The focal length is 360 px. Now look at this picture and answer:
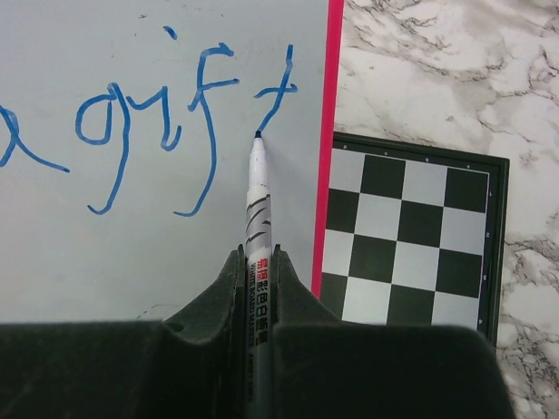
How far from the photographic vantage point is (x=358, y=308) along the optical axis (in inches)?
11.31

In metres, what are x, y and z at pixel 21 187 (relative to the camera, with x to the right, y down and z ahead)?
(-0.132, -0.011, 0.179)

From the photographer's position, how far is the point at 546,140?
33.0cm

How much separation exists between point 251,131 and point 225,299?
9.0cm

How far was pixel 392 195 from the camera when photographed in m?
0.303

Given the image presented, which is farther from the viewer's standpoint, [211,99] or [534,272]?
[534,272]

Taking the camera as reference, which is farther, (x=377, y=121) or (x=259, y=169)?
(x=377, y=121)

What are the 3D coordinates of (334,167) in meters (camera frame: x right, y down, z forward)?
(0.047, -0.036, 0.309)

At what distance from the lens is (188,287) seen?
0.220 metres

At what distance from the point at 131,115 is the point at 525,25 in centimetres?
39.1

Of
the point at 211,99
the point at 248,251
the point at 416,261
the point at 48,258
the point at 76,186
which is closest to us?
the point at 248,251

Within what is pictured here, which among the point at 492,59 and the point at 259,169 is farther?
the point at 492,59

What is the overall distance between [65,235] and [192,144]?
9.6 cm

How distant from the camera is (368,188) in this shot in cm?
30.5

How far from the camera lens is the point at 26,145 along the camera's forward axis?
166 millimetres

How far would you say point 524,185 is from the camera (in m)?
0.323

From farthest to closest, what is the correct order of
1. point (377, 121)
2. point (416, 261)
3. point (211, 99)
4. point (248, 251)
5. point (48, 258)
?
point (377, 121)
point (416, 261)
point (48, 258)
point (211, 99)
point (248, 251)

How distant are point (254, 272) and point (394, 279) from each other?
0.200 metres

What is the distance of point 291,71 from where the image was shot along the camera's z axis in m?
0.148

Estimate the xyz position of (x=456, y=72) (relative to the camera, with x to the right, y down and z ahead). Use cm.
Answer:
(17.1, -13.3, 34.5)

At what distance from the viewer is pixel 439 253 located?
0.294 m

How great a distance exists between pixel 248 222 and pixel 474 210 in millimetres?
238

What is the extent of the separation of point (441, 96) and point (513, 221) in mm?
133
